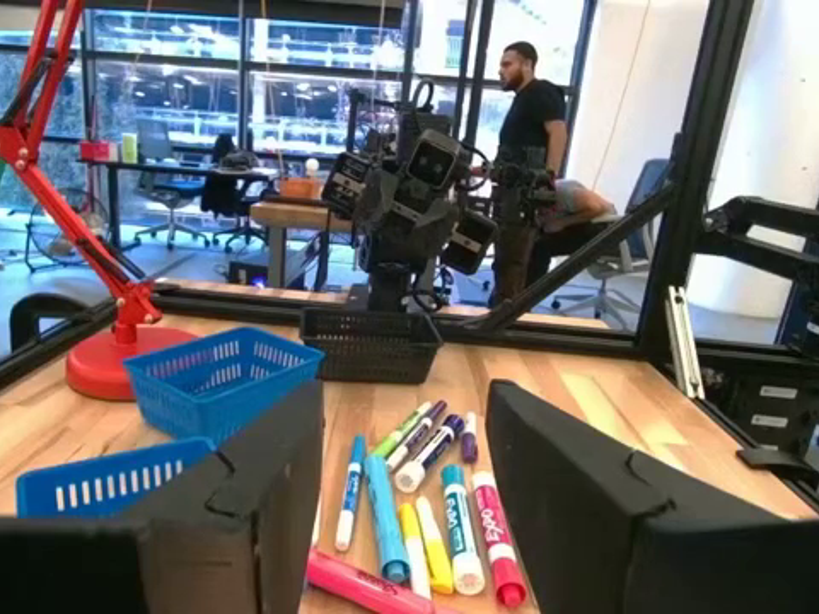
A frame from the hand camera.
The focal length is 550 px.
Q: Robot self-check: advance 50 cm in gripper direction; still short of the markers at pixel x=425, y=495?
A: Nope
Q: Does the markers at pixel x=425, y=495 appear on the right-hand side relative to the gripper?
A: Yep
Q: What vertical jog, in the gripper's own frame, puts the fingertips in line with the markers at pixel x=425, y=495? Roughly is fine.
A: Down by 22 cm
